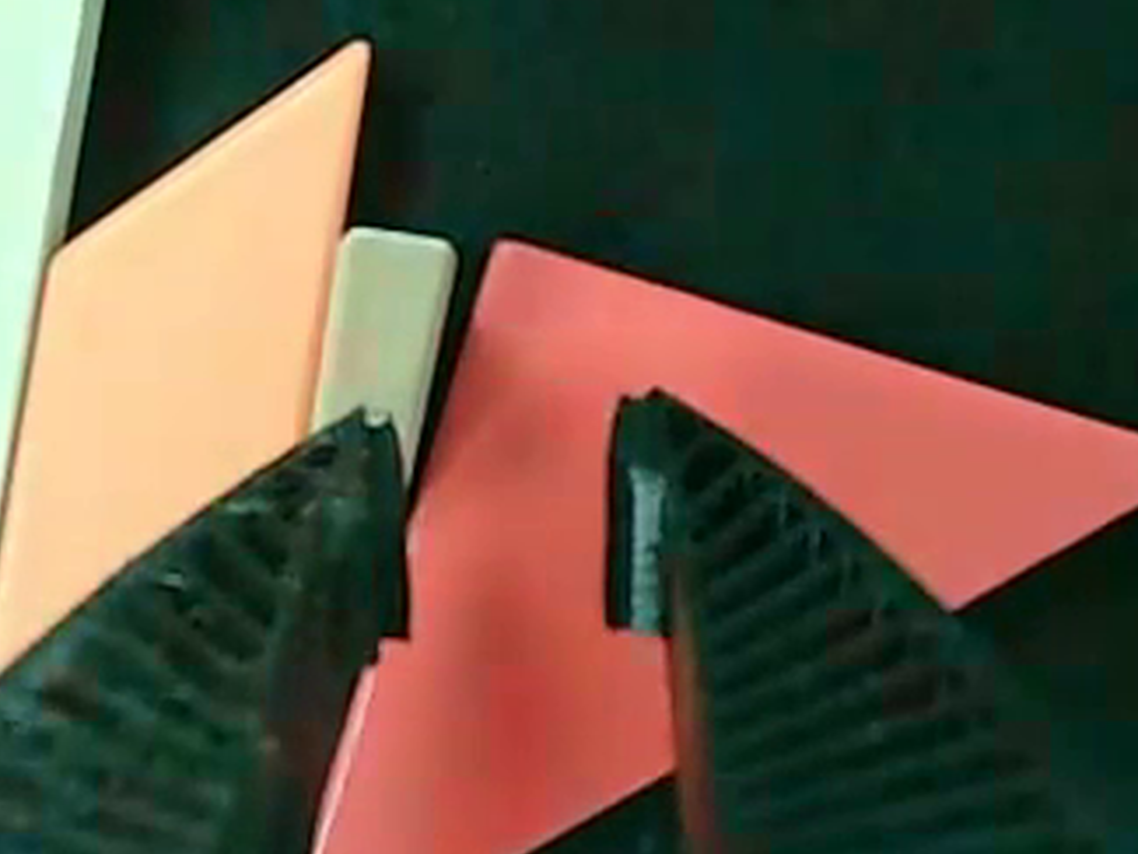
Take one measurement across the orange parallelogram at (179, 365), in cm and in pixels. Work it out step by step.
Physical span ≈ 2.6 cm
Edge pixels: (32, 340), (318, 389)
Span in the image = √((318 - 32)² + (389 - 340)²) = 290 px
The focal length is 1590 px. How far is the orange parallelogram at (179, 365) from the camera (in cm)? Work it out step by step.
Depth = focal length · physical span / span in the image = 1590 · 2.6 / 290 = 14.3 cm
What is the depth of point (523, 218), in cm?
14.9
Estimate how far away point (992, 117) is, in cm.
15.3
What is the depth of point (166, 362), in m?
0.143
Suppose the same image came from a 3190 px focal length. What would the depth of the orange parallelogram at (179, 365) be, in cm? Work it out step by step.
Depth = focal length · physical span / span in the image = 3190 · 2.6 / 290 = 28.6 cm
